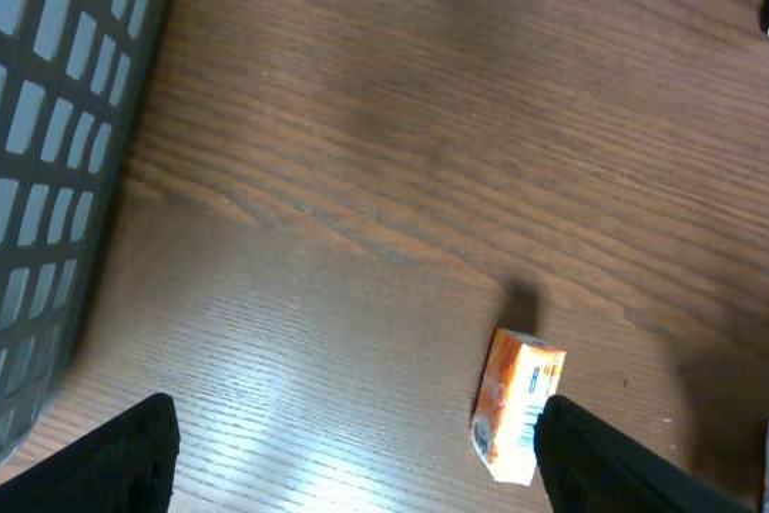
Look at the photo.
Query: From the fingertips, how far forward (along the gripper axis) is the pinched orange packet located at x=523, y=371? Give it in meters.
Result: 0.122 meters
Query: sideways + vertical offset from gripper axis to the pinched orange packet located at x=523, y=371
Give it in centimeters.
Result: right 9.0 centimeters, down 8.9 centimeters
